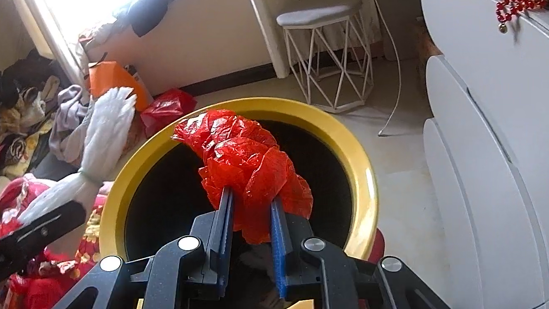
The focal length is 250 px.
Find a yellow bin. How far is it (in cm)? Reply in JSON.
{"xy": [152, 201], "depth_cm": 28.0}
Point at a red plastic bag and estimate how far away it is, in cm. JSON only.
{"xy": [242, 156], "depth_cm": 12.5}
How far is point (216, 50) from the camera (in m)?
1.429
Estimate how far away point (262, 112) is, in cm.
30.3
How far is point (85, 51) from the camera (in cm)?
158.0
